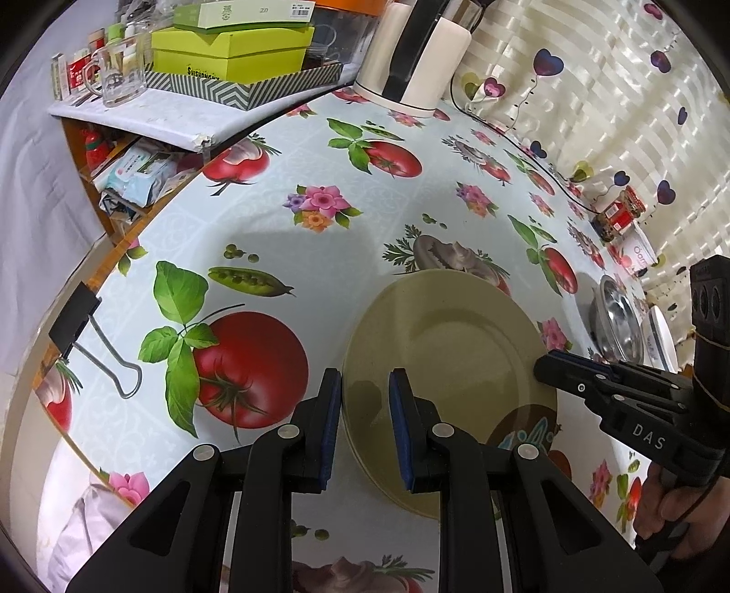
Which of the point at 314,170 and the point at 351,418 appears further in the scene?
the point at 314,170

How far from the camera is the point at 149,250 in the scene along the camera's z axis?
0.15m

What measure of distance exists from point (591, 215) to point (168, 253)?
0.74m

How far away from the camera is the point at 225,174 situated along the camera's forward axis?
7.74 inches

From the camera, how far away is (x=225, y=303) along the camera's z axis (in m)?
0.15

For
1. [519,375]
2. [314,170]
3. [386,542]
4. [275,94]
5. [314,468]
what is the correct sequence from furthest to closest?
[275,94] > [314,170] > [519,375] > [386,542] > [314,468]

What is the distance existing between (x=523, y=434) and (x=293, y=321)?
0.518 ft

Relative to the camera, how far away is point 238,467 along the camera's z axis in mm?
65

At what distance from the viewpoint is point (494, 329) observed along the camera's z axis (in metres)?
0.17

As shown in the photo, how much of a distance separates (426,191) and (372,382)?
8.11 inches

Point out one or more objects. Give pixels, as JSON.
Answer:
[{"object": "glass mug", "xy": [118, 73]}, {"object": "white patterned bowl", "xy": [661, 333]}, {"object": "white kettle", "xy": [411, 54]}, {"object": "binder clip", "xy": [91, 337]}, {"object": "steel bowl", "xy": [616, 324]}]

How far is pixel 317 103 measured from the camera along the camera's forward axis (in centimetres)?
29.0

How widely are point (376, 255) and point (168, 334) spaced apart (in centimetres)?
15.0

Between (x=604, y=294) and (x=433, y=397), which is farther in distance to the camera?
(x=604, y=294)

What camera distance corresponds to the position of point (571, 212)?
406mm

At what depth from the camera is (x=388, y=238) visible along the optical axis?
21.3 cm

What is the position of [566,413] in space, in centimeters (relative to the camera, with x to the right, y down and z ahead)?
(18.2, 9.6, 18.9)

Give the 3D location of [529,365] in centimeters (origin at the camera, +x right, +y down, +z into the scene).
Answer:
(11.1, 3.9, 16.0)
